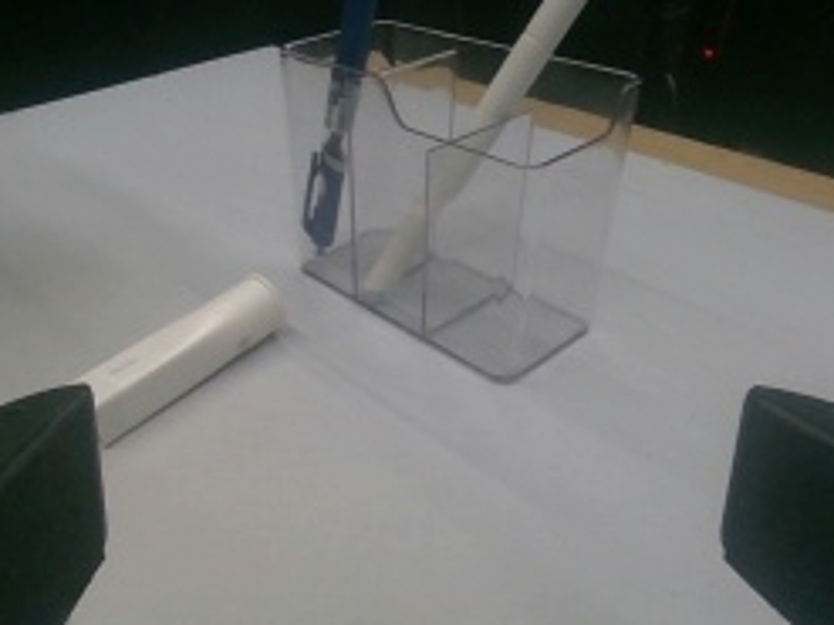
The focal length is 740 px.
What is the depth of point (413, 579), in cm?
20.9
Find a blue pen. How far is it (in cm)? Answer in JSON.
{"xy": [342, 109], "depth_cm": 27.7}
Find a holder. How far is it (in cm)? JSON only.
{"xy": [457, 211], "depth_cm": 25.4}
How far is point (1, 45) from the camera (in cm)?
75.1
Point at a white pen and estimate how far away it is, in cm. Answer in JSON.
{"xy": [406, 238], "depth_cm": 28.0}
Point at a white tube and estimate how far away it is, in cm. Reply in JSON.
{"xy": [184, 353], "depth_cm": 26.8}
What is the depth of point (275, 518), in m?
0.230
